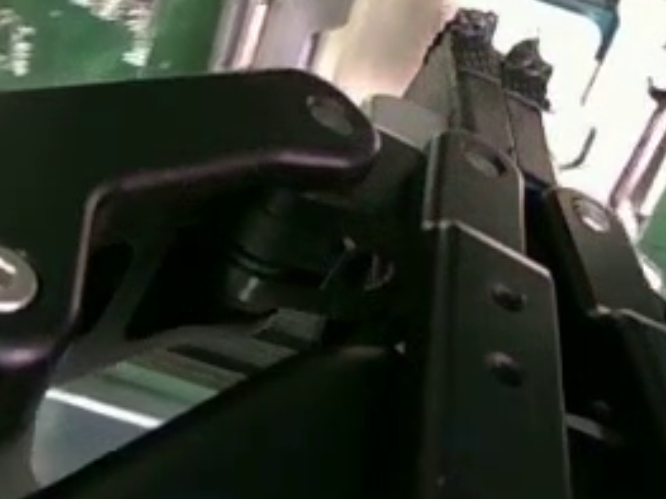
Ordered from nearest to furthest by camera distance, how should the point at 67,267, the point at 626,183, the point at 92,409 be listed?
the point at 67,267 → the point at 626,183 → the point at 92,409

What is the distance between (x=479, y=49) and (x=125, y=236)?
0.267 feet

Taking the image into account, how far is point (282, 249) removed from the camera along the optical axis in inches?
4.23

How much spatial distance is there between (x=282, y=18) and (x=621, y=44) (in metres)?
0.056

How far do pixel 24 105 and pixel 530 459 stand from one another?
53 millimetres

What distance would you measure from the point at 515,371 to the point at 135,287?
3.8cm

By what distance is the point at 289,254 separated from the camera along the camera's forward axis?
0.108m

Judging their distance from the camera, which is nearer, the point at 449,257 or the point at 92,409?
the point at 449,257

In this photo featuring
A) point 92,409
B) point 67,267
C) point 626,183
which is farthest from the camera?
point 92,409

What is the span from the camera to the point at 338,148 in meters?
0.107

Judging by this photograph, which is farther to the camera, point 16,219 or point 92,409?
point 92,409

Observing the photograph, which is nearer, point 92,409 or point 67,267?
point 67,267

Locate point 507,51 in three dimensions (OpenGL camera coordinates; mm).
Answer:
(29, 33, -162)

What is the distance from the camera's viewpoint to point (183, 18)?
0.578ft

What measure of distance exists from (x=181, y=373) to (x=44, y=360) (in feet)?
0.474

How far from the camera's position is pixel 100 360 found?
0.098m

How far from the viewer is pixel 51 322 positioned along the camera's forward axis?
0.240 feet

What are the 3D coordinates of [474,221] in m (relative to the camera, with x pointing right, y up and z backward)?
(0.015, 0.003, -0.104)

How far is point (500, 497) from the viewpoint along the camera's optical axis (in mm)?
69

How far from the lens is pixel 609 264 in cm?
11.5

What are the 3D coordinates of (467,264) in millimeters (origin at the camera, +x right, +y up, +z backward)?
(13, -1, -93)

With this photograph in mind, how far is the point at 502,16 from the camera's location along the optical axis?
0.162 meters
